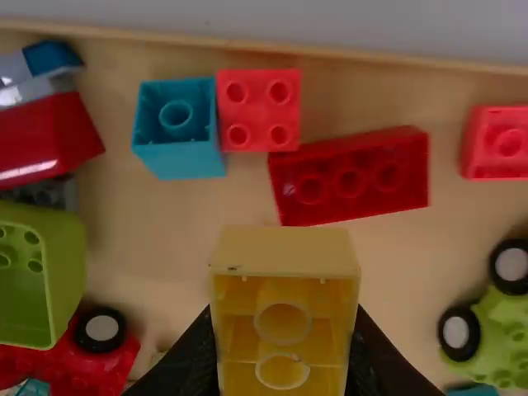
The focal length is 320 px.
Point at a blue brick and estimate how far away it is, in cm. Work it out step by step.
Position in the image: (175, 138)
Edges: (173, 80), (180, 178)
Apparent span = sqrt((180 - 173)^2 + (178 - 80)^2) = 98 px
Real span: about 4.1 cm
Distance = focal length * real span / apparent span = 320 * 4.1 / 98 = 13.4 cm
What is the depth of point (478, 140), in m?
0.14
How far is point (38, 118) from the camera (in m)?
0.13
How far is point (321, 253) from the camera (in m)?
0.07
